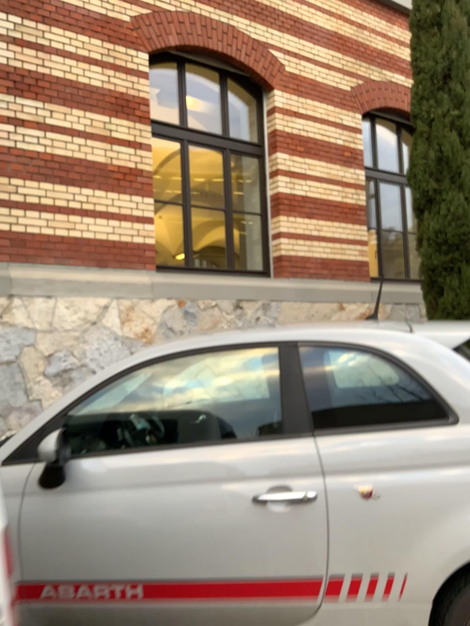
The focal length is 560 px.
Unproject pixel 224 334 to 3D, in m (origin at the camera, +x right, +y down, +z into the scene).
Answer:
(-0.04, 0.10, 2.41)

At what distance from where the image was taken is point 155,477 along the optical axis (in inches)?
85.4

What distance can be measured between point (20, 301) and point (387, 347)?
3640 millimetres

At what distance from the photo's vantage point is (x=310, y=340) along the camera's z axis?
229cm

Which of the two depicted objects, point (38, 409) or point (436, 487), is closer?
point (436, 487)

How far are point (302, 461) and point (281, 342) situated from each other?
49 centimetres

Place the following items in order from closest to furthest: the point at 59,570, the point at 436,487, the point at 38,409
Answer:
the point at 436,487
the point at 59,570
the point at 38,409

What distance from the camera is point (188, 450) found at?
2.18 meters

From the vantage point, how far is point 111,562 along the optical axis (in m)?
2.15

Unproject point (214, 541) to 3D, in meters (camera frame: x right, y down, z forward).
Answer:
(-0.08, 0.85, 2.08)

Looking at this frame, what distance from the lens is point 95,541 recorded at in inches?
85.3

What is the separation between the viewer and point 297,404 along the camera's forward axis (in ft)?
7.76

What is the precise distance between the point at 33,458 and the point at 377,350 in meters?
1.51

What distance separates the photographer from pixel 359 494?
6.63ft

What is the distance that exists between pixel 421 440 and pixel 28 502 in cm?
157

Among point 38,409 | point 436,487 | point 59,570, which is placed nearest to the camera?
point 436,487

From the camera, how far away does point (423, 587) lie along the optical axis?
194 cm

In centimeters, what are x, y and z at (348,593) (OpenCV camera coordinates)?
(41, 100, 199)

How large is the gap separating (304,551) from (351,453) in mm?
391

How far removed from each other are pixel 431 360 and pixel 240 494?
0.91m

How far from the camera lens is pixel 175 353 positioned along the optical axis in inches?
94.6

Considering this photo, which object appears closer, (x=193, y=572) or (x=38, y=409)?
(x=193, y=572)
